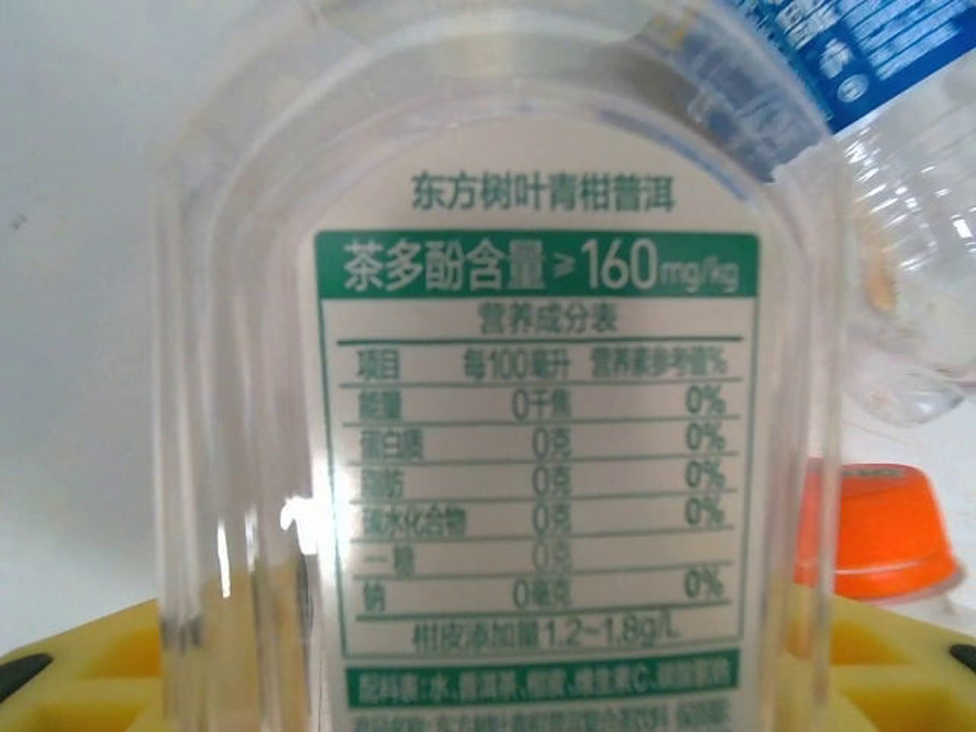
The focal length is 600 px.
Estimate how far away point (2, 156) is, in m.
0.125
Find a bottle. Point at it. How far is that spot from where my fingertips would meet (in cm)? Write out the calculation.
Where the fingertips would meet: at (498, 588), depth ≈ 9.4 cm
Bottle: at (496, 316), depth ≈ 4.7 cm
Ahead = object depth − fingertip depth = 4.7 − 9.4 = -4.7 cm
Right of the fingertips ≈ -0.1 cm
Down from the fingertips ≈ -3.9 cm
Straight-line distance = √(ahead² + right² + down²) = √((-4.7)² + (-0.1)² + (-3.9)²) = 6.1 cm
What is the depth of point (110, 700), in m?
0.056
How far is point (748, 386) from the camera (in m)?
0.049
